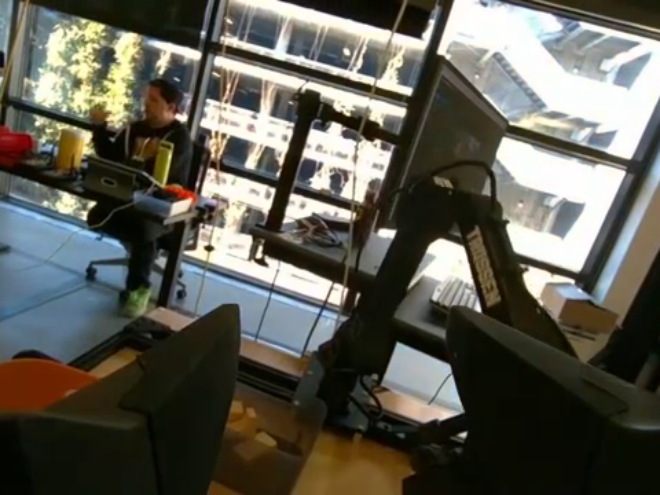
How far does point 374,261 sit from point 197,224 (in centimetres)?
150.2

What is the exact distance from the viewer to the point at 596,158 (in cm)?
345.0

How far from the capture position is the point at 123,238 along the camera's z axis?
2.143 meters

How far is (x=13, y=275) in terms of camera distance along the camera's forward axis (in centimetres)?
265.5

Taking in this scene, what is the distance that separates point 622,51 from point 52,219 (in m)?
4.683

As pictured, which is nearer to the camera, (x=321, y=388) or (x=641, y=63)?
(x=321, y=388)

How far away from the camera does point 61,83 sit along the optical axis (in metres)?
3.522

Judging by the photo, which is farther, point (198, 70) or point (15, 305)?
point (198, 70)

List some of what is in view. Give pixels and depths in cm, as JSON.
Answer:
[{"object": "person", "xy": [140, 153], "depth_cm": 247.8}]

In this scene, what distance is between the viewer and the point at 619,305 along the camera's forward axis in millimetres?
3323

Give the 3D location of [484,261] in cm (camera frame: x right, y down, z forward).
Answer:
(17.1, 1.6, 50.6)

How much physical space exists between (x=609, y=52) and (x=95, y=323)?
12.852 feet

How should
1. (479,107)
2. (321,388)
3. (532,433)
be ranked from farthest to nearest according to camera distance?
(479,107), (321,388), (532,433)

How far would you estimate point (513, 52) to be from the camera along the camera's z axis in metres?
3.395

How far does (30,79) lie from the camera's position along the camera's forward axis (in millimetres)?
3540

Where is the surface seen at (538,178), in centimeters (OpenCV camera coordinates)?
(161.2, -53.9, 355.6)

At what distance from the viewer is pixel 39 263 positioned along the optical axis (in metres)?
2.922

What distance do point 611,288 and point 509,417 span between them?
12.529 ft
